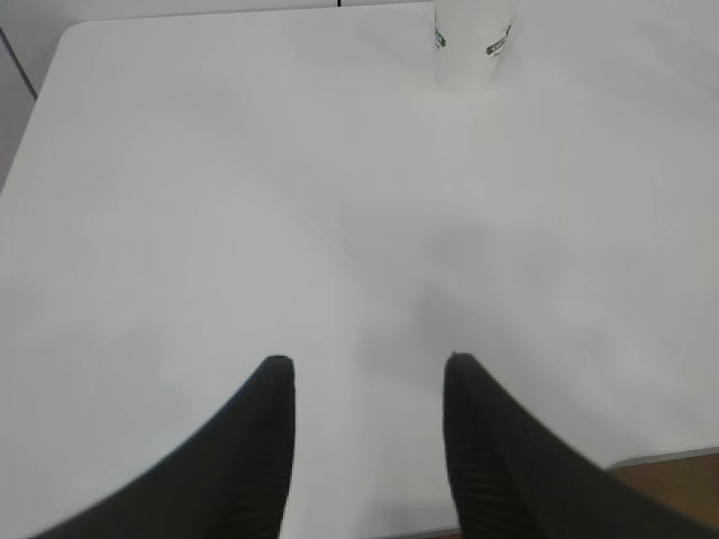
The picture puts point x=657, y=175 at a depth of 17.1 inches.
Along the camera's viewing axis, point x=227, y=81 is 20.0 inches out.
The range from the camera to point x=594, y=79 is 20.1 inches.
